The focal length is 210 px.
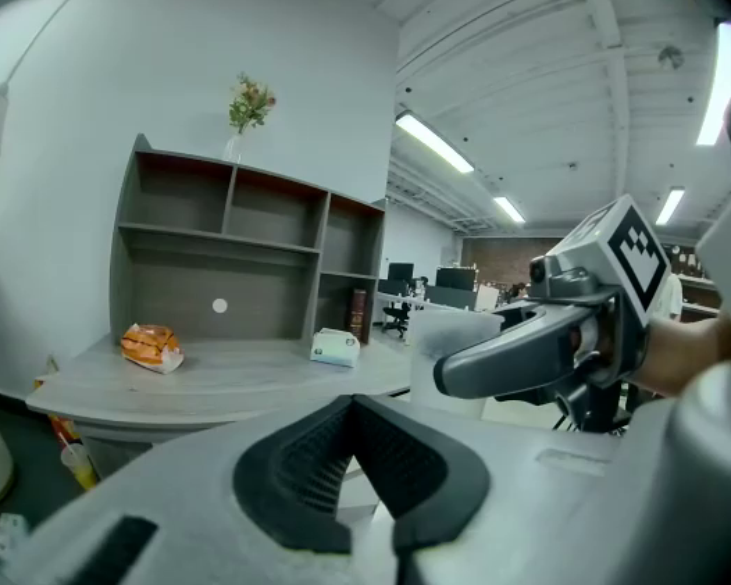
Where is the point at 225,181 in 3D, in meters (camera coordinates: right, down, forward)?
(-0.462, -0.382, 0.570)

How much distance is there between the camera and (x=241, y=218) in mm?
622

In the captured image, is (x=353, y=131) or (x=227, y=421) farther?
(x=353, y=131)

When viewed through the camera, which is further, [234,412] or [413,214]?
[413,214]

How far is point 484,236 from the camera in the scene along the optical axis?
4831mm

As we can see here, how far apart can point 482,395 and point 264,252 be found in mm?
746

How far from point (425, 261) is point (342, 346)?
437.9cm

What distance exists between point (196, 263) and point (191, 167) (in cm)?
30.6

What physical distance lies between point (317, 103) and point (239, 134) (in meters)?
0.41

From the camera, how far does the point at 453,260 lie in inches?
204.94

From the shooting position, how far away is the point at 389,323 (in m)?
4.26

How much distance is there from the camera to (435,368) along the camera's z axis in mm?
116

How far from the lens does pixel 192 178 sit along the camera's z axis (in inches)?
19.86

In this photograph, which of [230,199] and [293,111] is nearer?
[230,199]

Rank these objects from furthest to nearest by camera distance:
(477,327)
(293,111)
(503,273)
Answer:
(503,273), (293,111), (477,327)

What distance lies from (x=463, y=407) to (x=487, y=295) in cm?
275.3

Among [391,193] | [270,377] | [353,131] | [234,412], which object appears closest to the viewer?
[234,412]

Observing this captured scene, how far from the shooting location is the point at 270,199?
66.8 cm

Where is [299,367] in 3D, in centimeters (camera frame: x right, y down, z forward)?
(-18.1, 21.0, 54.3)

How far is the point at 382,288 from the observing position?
377.0 cm

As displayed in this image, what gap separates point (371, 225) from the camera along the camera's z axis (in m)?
0.87

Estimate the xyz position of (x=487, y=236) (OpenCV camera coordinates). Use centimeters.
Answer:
(303.3, -137.8, 483.2)

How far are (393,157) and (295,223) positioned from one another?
2636mm
